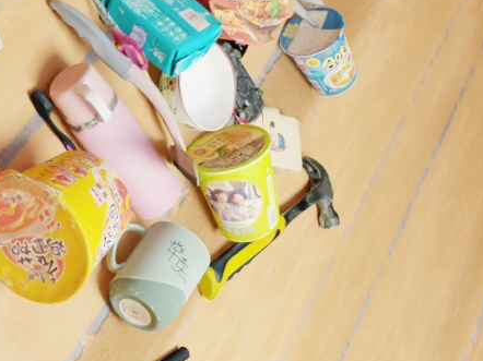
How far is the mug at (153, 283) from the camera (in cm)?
115.5
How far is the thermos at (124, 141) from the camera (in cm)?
112.3
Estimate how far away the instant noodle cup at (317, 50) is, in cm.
148.0
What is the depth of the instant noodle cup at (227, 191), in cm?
128.2
